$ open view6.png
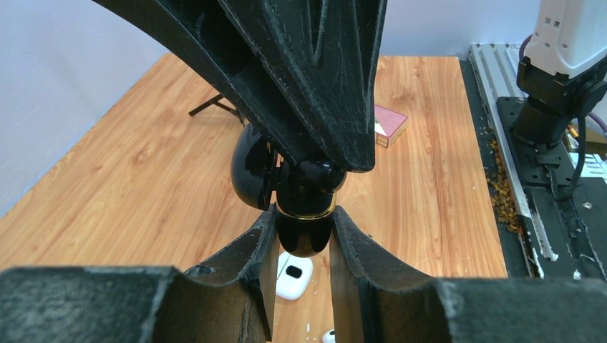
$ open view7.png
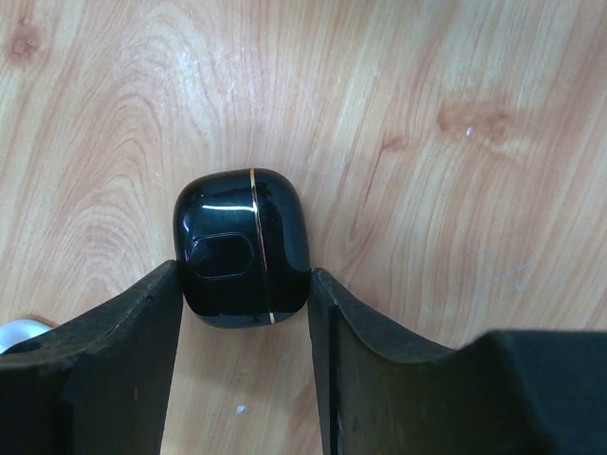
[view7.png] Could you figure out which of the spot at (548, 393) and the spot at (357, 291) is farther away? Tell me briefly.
The spot at (357, 291), I'd say.
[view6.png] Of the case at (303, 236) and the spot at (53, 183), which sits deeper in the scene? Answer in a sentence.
The spot at (53, 183) is further away.
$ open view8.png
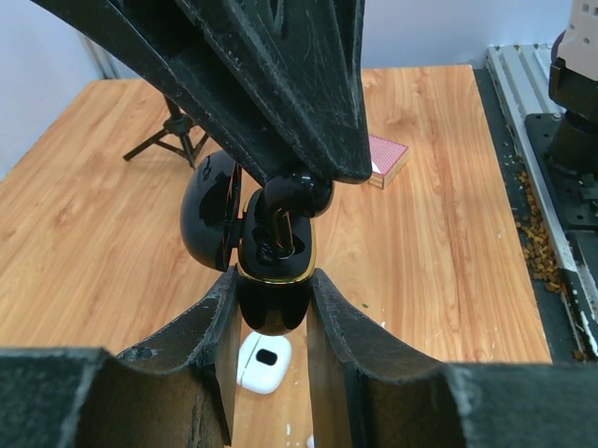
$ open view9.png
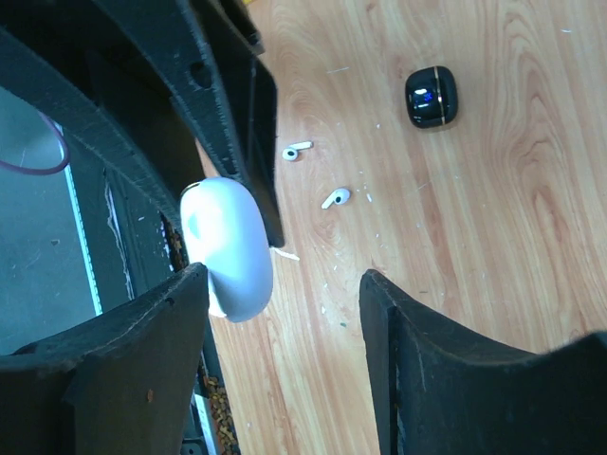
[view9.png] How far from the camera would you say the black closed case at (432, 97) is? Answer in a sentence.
The depth is 36.2 cm.
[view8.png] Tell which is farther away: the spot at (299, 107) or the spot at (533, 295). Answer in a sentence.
The spot at (533, 295) is the farther one.
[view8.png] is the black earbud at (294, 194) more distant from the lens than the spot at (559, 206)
no
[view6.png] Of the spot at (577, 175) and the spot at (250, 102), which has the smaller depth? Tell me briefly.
The spot at (250, 102).
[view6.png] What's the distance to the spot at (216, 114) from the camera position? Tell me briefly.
Estimated at 59.5 cm.
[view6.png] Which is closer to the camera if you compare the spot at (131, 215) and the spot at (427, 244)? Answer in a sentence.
The spot at (427, 244) is nearer the lens.
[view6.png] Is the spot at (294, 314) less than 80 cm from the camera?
yes
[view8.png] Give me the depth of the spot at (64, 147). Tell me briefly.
63.4 cm from the camera.
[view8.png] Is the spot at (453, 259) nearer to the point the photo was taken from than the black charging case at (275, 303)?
no
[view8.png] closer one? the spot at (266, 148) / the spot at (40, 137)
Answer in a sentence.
The closer one is the spot at (266, 148).
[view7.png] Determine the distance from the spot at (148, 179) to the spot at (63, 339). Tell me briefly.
Roughly 8.3 cm.
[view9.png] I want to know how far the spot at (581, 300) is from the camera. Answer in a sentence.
Its depth is about 35.4 cm.
